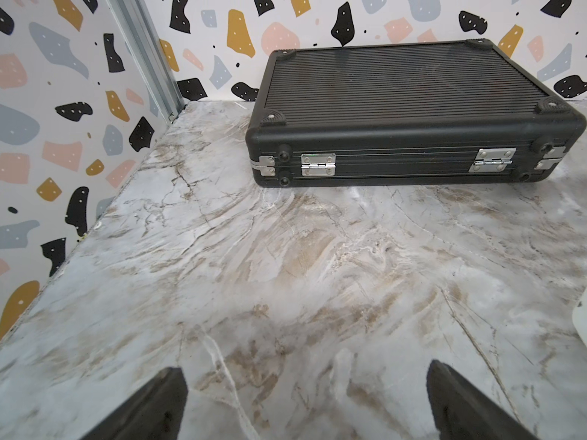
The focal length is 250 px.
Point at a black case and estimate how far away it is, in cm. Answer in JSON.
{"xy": [398, 97], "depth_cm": 25.1}
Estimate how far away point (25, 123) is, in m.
0.248
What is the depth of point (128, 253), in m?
0.231
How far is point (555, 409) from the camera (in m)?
0.145
